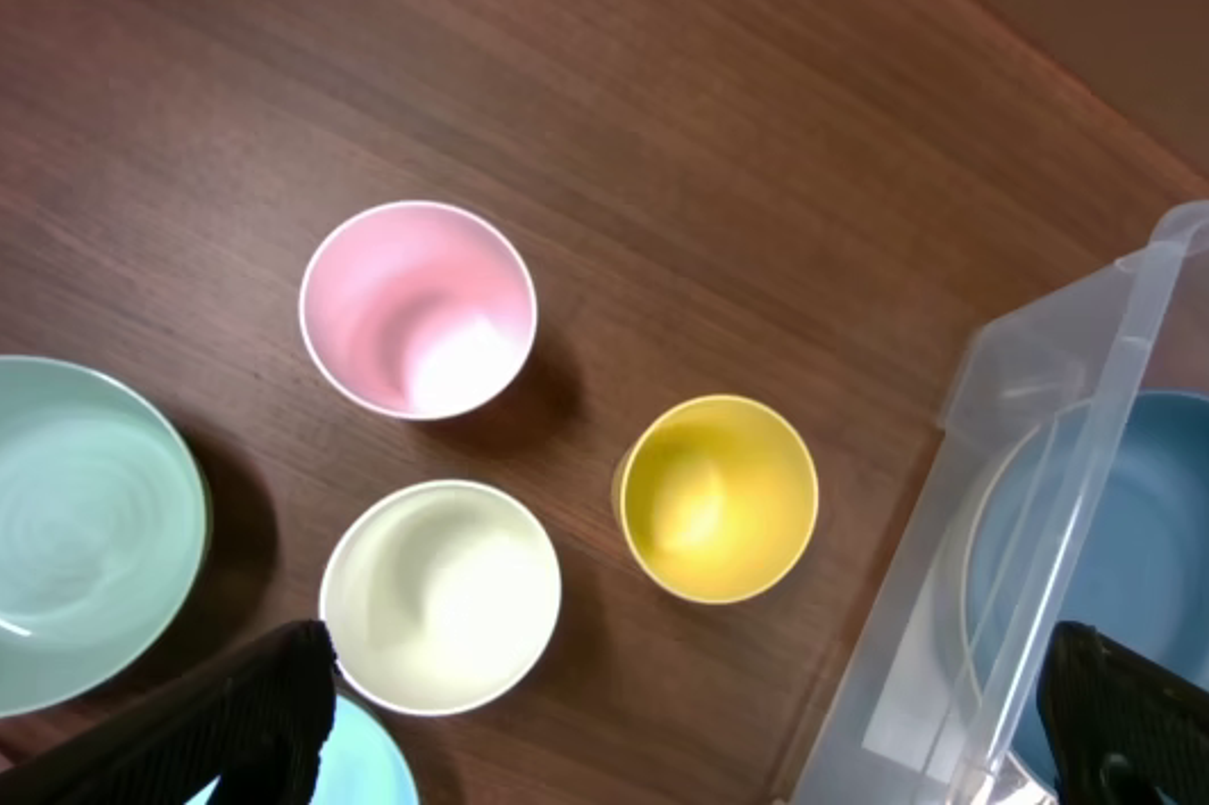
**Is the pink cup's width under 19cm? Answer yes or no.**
yes

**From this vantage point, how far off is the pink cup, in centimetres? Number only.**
32.8

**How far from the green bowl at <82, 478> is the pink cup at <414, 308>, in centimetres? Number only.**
14.4

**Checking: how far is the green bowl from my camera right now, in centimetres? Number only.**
29.1

